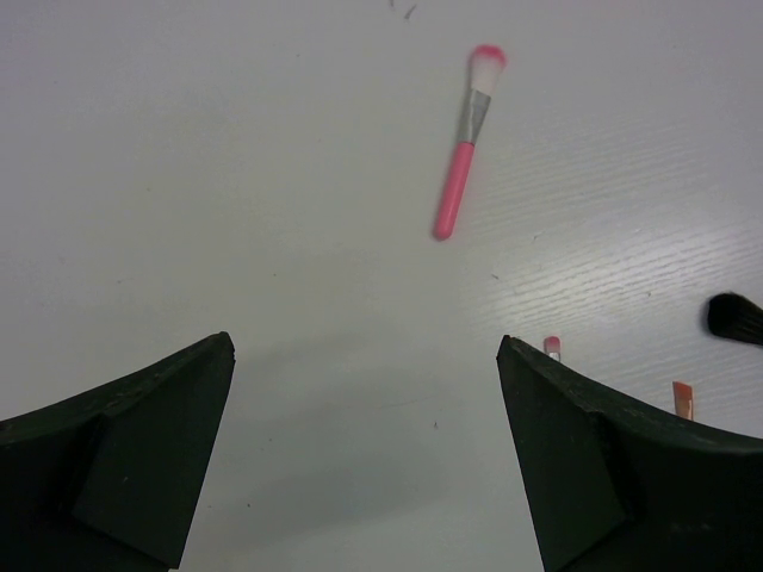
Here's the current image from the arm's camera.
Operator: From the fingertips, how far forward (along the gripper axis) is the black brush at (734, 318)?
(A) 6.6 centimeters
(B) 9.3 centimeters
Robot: A
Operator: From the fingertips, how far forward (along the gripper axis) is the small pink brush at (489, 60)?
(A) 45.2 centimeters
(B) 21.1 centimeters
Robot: B
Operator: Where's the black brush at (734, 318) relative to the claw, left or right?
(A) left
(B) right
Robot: B
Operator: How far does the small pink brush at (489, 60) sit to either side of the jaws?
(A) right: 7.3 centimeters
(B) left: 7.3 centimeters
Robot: A
